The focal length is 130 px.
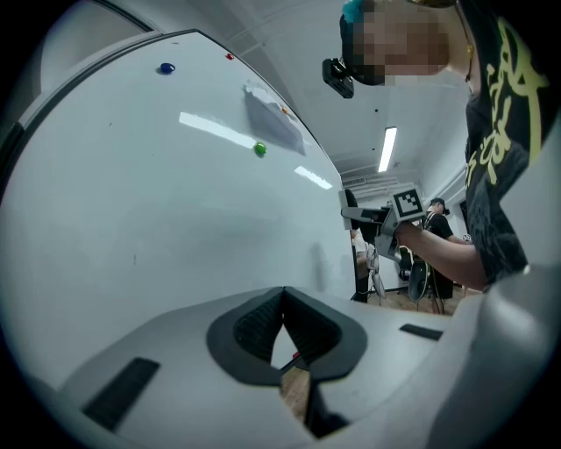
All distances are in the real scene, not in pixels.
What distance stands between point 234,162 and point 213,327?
0.230 metres

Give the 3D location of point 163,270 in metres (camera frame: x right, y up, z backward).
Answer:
(-0.125, -0.050, -0.106)

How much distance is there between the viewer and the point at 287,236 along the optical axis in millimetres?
290

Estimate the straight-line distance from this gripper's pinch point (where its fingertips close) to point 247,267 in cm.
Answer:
10.4

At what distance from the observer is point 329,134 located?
2.540 metres

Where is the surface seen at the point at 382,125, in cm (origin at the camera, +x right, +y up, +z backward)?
(208.9, 202.8, -199.3)

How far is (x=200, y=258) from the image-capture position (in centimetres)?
14.2

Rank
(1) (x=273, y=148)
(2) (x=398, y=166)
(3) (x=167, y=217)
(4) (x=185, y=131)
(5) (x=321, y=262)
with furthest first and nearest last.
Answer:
(2) (x=398, y=166), (5) (x=321, y=262), (1) (x=273, y=148), (4) (x=185, y=131), (3) (x=167, y=217)

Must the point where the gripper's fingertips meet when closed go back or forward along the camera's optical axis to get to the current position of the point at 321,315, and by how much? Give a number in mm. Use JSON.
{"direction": "back", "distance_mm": 45}

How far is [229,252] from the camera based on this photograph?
17.5cm

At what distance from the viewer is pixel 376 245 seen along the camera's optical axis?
0.952 ft

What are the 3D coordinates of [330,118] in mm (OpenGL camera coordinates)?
(974, 2100, -2178)

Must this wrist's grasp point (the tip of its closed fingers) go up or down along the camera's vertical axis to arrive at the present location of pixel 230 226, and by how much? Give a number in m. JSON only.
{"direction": "up", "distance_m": 0.048}

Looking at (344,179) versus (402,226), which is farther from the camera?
(344,179)

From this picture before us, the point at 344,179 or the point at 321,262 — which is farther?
the point at 344,179

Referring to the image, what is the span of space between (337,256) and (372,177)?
398.1 centimetres

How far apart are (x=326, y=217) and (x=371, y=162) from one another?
3715 millimetres

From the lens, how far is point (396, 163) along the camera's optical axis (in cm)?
273.5

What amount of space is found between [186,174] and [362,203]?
4.291m

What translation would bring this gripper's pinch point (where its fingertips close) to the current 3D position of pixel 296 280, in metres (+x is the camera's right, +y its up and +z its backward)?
(0.024, -0.077, -0.174)

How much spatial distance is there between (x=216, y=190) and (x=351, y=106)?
3.037m

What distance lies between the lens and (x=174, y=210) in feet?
0.420

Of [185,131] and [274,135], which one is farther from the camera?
[274,135]

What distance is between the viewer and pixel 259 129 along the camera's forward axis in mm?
288

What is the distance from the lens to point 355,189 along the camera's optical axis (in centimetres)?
359.3

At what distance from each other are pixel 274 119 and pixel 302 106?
8.287 feet

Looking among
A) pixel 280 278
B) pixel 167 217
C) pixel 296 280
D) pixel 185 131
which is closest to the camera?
pixel 167 217
